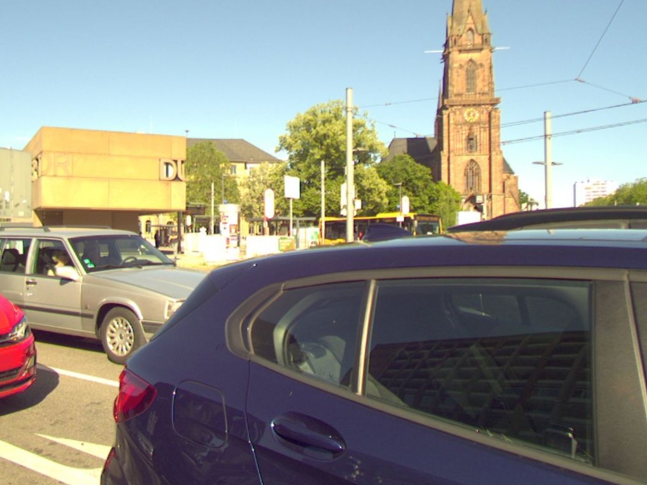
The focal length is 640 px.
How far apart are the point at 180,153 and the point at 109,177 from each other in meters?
4.89

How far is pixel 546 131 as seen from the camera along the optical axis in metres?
32.2

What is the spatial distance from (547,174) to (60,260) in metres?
28.2

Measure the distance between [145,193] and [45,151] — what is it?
6.55 metres

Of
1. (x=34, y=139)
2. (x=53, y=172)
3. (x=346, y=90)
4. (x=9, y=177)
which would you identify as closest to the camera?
(x=9, y=177)

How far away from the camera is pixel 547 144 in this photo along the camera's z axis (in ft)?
106

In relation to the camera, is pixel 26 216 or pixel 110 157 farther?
pixel 110 157

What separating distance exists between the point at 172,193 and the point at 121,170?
3534 millimetres

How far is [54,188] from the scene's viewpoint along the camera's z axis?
116 feet

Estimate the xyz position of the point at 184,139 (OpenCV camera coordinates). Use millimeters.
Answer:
(-8897, -6443, 39803)

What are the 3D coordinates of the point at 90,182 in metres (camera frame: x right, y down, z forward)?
(-14.02, -3.50, 36.48)

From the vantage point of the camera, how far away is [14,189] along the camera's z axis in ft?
45.7

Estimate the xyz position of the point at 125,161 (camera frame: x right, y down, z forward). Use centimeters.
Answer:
(-1217, -490, 3776)

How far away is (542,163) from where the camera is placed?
32.0 metres

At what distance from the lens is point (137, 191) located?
38.1 metres

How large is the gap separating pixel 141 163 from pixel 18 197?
24889mm

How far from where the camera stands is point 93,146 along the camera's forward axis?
36.6 meters

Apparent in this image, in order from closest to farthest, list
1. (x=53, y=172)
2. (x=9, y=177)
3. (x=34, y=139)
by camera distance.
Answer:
(x=9, y=177), (x=53, y=172), (x=34, y=139)

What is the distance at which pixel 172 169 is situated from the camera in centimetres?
3945

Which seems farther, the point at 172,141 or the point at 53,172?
the point at 172,141

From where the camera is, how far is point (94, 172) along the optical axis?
120ft

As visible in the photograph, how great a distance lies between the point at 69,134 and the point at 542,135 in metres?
25.5

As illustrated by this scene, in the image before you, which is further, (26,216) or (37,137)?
(37,137)
